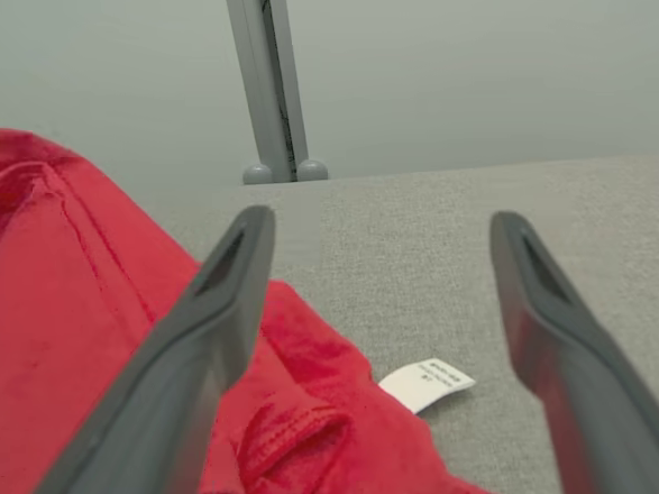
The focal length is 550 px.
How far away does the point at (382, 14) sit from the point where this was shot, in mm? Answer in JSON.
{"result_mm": 586}
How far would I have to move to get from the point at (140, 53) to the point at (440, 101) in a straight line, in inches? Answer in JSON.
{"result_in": 13.8}
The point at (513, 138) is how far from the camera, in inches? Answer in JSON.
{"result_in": 25.7}
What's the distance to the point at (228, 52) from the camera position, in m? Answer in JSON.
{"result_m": 0.630}
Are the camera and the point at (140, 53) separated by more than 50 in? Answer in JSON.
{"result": false}
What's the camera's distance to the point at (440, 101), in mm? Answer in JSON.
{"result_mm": 635}
